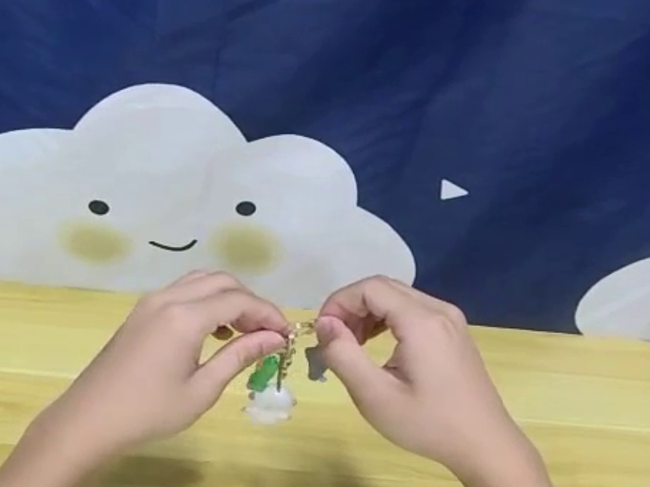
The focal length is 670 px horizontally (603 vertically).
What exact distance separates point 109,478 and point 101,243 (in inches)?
9.53

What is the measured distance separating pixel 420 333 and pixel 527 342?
1.358 feet

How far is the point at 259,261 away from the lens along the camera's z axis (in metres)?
0.65

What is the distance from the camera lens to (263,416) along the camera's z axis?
1.504ft

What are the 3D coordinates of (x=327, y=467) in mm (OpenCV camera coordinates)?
(2, 203, 542)

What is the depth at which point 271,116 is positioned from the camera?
53.1 centimetres

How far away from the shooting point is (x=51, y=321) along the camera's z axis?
61.7 centimetres

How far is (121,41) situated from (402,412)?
0.34m

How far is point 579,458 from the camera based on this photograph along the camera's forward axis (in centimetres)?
60.7

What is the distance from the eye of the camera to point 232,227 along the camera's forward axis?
0.62 metres

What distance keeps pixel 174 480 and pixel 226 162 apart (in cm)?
29.2

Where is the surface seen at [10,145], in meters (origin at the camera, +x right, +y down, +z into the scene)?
(-0.256, -0.090, 0.522)

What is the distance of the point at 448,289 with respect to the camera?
2.276ft

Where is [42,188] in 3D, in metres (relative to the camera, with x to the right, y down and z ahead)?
(-0.244, -0.054, 0.556)

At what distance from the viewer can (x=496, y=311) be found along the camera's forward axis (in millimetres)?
724

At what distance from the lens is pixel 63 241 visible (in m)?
0.61
